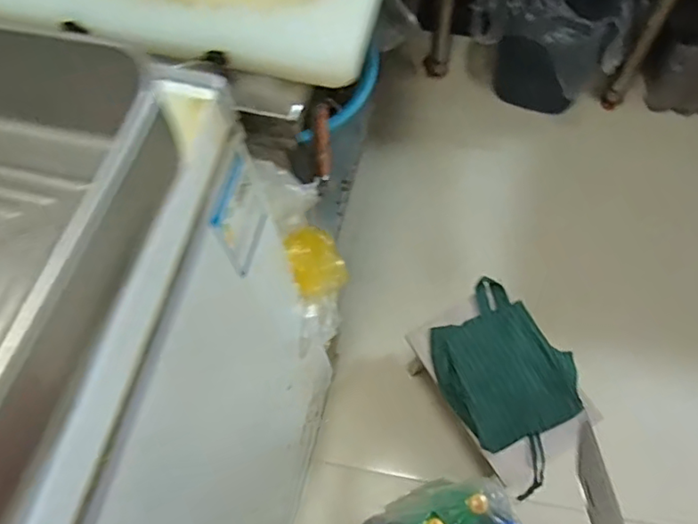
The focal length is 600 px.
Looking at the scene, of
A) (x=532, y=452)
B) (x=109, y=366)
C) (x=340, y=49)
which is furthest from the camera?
(x=532, y=452)

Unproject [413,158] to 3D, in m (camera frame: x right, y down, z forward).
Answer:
(0.159, -0.242, 1.403)

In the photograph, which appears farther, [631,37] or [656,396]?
[656,396]

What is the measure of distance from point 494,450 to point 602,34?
31.88 inches

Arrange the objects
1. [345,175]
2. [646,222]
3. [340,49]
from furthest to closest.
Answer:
[646,222]
[345,175]
[340,49]

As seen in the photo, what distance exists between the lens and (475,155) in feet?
4.607

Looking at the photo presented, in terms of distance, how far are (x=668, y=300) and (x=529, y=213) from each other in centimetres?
39.9

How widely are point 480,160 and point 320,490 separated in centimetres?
82.1

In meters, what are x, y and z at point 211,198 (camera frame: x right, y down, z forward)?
(-0.095, -0.045, 0.442)

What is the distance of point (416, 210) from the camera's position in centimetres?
140.2

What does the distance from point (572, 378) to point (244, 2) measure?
725mm

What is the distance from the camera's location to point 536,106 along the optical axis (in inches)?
52.92

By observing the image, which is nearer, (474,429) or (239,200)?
(239,200)

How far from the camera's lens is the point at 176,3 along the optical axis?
1.617 feet

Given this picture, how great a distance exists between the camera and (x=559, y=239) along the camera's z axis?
4.632 ft

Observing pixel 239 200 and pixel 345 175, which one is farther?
pixel 345 175

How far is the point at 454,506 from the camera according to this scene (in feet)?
2.821

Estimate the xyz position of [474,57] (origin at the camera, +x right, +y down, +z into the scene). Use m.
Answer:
(0.319, -0.508, 1.478)

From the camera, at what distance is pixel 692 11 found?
3.747 ft

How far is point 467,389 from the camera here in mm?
934

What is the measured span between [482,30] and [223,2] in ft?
3.041

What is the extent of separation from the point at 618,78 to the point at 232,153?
3.845 ft

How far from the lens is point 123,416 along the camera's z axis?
0.376 m
